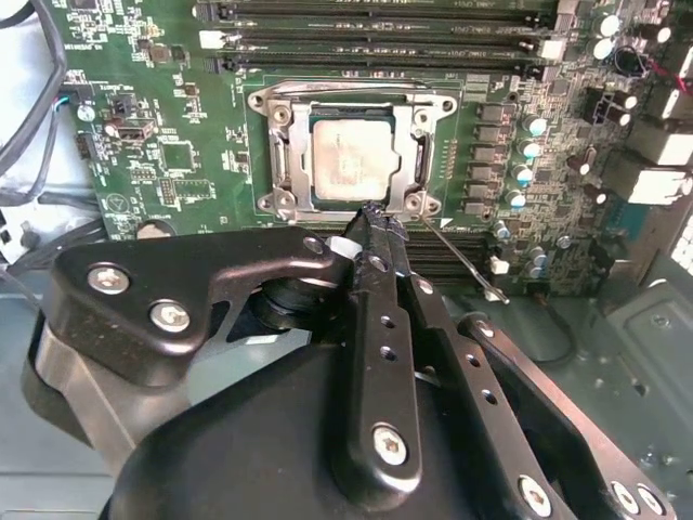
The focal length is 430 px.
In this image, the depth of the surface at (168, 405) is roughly 3 inches.
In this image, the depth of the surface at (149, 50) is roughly 8 inches.
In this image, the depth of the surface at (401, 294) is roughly 5 inches.
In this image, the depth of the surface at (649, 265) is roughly 9 inches.
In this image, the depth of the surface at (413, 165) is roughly 9 inches.
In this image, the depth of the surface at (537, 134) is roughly 8 inches.
